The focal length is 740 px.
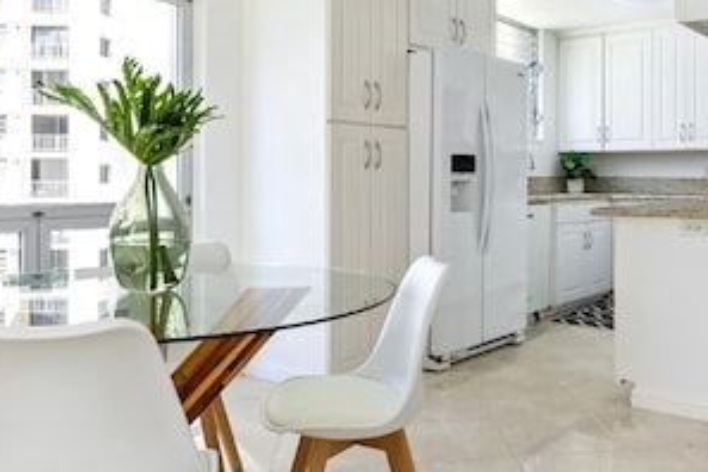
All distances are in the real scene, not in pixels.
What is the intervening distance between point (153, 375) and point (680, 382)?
8.48ft

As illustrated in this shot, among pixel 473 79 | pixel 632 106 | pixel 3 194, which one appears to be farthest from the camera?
pixel 632 106

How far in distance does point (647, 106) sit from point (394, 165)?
10.4 feet

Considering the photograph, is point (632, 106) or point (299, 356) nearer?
point (299, 356)

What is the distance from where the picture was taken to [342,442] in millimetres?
1931

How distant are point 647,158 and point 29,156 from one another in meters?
4.99

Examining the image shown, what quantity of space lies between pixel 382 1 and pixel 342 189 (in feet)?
3.46

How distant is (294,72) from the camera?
12.6ft

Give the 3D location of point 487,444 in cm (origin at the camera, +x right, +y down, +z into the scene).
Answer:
(54, 84, 292)

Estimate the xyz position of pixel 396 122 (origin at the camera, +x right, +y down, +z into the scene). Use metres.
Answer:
(0.25, -0.63, 4.08)

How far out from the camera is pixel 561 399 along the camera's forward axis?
11.4 ft

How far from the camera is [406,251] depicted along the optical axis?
4.14 m

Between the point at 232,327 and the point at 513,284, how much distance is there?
3.26 metres

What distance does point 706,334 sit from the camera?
3.05m

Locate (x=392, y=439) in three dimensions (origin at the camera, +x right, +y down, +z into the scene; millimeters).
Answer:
(111, 538, 1972)

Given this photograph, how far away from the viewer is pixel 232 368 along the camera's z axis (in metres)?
2.02

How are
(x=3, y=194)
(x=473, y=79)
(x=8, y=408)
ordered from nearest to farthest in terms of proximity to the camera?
(x=8, y=408), (x=3, y=194), (x=473, y=79)

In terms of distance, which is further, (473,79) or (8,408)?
(473,79)

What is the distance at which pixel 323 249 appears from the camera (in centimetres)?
371

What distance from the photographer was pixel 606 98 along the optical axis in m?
6.35

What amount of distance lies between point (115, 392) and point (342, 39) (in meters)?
2.74

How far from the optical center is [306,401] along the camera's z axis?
207cm

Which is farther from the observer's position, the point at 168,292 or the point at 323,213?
the point at 323,213
